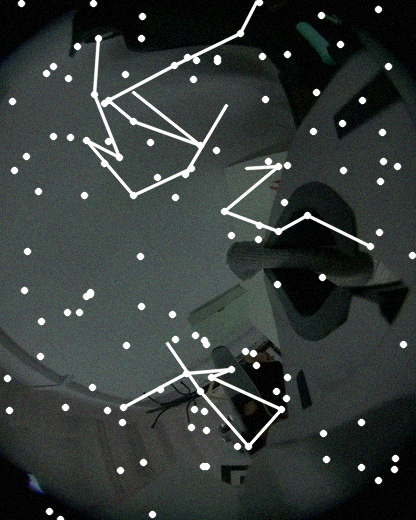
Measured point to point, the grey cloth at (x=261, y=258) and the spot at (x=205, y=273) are 42.8 centimetres apart.
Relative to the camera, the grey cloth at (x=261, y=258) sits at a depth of 9.3 centimetres.
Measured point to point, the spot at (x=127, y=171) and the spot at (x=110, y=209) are 11.8 centimetres apart.
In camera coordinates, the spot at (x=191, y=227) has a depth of 41.4 centimetres.
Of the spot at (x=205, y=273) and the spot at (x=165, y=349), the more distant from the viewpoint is the spot at (x=165, y=349).
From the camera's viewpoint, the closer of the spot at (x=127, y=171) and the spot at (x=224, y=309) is the spot at (x=127, y=171).
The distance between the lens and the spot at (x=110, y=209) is 28.5 centimetres.
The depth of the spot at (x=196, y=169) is 34.5 centimetres.
